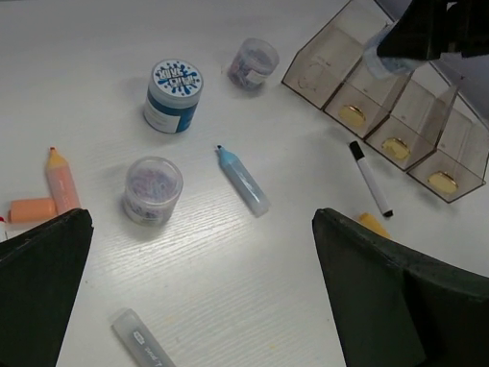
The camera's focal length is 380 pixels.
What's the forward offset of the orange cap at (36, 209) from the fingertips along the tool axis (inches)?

4.9

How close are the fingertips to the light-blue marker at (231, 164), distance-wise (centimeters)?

32.5

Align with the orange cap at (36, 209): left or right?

left

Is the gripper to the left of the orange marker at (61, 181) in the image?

No

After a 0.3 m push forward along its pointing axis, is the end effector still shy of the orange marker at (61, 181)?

No

